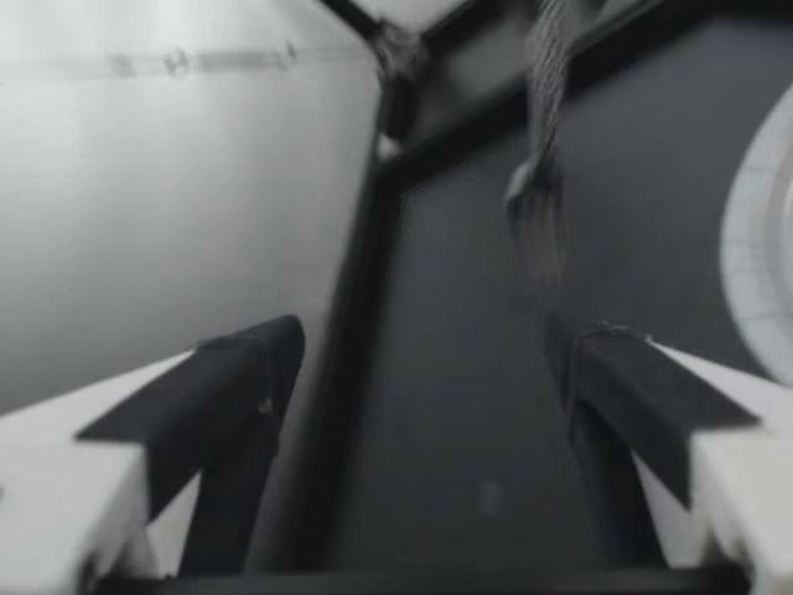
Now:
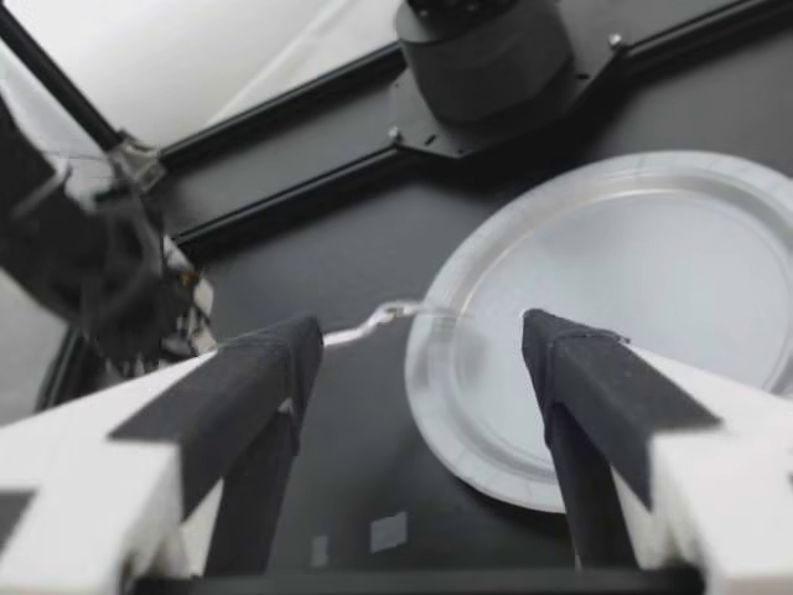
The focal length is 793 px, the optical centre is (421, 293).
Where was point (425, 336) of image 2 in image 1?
[759, 222]
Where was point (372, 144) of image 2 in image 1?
out of view
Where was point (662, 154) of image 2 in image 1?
out of view
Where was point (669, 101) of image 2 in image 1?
out of view
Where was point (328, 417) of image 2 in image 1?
[644, 329]
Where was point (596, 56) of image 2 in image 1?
out of view
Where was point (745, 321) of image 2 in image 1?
out of view
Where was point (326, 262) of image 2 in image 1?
[619, 138]
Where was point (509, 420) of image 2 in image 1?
out of view
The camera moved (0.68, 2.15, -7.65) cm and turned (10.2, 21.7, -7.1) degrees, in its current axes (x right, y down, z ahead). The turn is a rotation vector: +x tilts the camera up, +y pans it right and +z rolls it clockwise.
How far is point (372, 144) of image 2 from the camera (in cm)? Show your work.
Same point in image 1: out of view, so can't triangulate
Estimated depth ~ 67.5 cm
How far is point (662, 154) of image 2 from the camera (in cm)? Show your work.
Same point in image 1: out of view, so can't triangulate
Estimated depth ~ 49.9 cm
